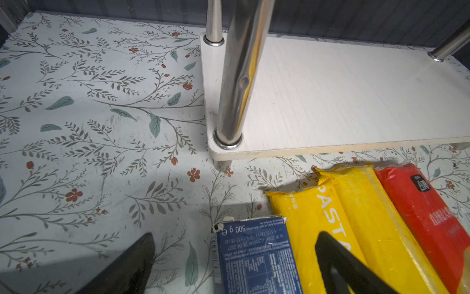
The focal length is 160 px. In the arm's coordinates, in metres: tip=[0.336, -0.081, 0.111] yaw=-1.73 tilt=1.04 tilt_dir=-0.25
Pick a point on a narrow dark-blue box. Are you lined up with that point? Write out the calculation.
Narrow dark-blue box: pixel (255, 267)
Where the gripper would land, going straight down: (224, 246)
Gap right in the picture: about 0.028 m
Gap up in the picture: about -0.016 m
Picture right, in the arm's axes = (cos(yaw), sin(yaw)) = (cos(-1.73), sin(-1.73)) = (-0.159, -0.987)
Picture up, in the arm's axes = (-sin(yaw), cos(yaw)) = (0.987, -0.159)
Move = gap right * picture right + gap up * picture up = 0.028 * (-0.159, -0.987) + (-0.016) * (0.987, -0.159) = (-0.020, -0.025) m
New position = tip + move = (0.336, -0.081) + (-0.020, -0.025) = (0.316, -0.106) m
Length of the move = sqrt((-0.020)^2 + (-0.025)^2) = 0.032 m
Lined up (within 0.02 m)? 0.032 >= 0.02, so no
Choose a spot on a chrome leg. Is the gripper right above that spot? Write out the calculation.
Chrome leg: pixel (250, 20)
Where the gripper would land, going straight down: (224, 246)
Gap right in the picture: about -0.004 m
Gap up in the picture: about 0.076 m
Picture right, in the arm's axes = (cos(yaw), sin(yaw)) = (cos(-1.73), sin(-1.73)) = (-0.159, -0.987)
Picture up, in the arm's axes = (-sin(yaw), cos(yaw)) = (0.987, -0.159)
Move = gap right * picture right + gap up * picture up = -0.004 * (-0.159, -0.987) + 0.076 * (0.987, -0.159) = (0.076, -0.008) m
New position = tip + move = (0.336, -0.081) + (0.076, -0.008) = (0.412, -0.089) m
Length of the move = sqrt(0.076^2 + (-0.008)^2) = 0.076 m
Lined up (within 0.02 m)? 0.076 >= 0.02, so no
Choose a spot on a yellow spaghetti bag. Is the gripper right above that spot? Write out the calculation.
Yellow spaghetti bag: pixel (397, 260)
Where the gripper would land, going straight down: (224, 246)
Gap right in the picture: about 0.182 m
Gap up in the picture: about -0.011 m
Picture right, in the arm's axes = (cos(yaw), sin(yaw)) = (cos(-1.73), sin(-1.73)) = (-0.159, -0.987)
Picture up, in the arm's axes = (-sin(yaw), cos(yaw)) = (0.987, -0.159)
Move = gap right * picture right + gap up * picture up = 0.182 * (-0.159, -0.987) + (-0.011) * (0.987, -0.159) = (-0.040, -0.178) m
New position = tip + move = (0.336, -0.081) + (-0.040, -0.178) = (0.296, -0.259) m
Length of the move = sqrt((-0.040)^2 + (-0.178)^2) = 0.182 m
Lined up (within 0.02 m)? 0.182 >= 0.02, so no
